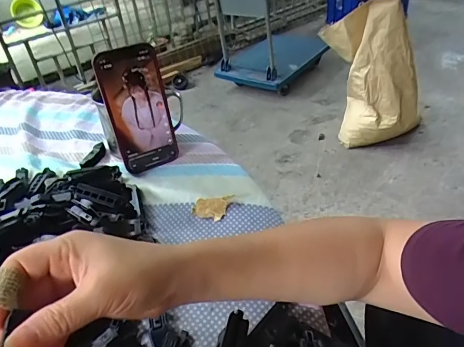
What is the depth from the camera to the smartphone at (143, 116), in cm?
49.0
